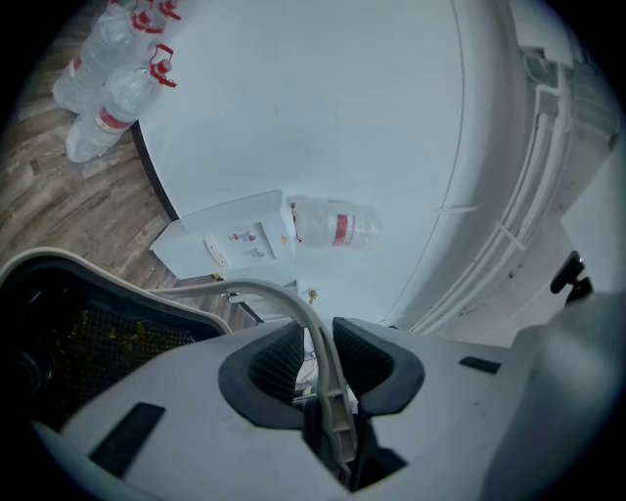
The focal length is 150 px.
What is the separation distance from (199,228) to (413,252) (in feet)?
6.172

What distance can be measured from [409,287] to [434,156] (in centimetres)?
185.9

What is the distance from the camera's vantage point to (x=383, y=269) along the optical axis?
5.083 feet

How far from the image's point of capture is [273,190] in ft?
2.669

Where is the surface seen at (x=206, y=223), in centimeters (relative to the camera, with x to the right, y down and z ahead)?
(-58.0, -14.4, 68.5)

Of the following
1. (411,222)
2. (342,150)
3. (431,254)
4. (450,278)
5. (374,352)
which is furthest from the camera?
(450,278)

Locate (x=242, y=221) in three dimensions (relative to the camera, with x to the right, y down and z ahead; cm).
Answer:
(-33.8, -13.4, 64.0)

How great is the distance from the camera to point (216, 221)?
2.227 feet

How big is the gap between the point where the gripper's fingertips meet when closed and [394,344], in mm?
59

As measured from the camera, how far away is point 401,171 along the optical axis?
83.6 centimetres

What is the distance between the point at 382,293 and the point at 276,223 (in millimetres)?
1868

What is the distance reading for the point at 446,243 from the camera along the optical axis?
57.30 inches

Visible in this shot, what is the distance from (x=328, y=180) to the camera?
2.713 ft

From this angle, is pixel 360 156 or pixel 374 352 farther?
pixel 360 156

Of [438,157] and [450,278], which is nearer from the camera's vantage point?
[438,157]

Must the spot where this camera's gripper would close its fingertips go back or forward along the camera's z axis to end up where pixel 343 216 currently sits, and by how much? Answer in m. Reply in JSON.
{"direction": "forward", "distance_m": 0.651}

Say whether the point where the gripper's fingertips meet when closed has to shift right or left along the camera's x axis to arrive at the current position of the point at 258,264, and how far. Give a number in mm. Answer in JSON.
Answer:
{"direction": "left", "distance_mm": 331}

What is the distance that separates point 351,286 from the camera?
1.668m

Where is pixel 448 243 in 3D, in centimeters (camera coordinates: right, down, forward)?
(167.7, -8.9, 146.7)

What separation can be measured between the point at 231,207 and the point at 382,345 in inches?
35.85

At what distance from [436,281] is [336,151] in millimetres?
2700

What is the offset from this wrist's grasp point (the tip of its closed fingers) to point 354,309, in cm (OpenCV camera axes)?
(61.7, 87.5, 204.9)

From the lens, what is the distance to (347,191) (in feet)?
2.921

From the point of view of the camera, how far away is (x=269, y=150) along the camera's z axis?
0.664 m

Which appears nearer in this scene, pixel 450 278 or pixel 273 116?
pixel 273 116

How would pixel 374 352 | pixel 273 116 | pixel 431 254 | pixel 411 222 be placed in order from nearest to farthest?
pixel 374 352 < pixel 273 116 < pixel 411 222 < pixel 431 254

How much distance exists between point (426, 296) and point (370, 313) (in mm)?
1316
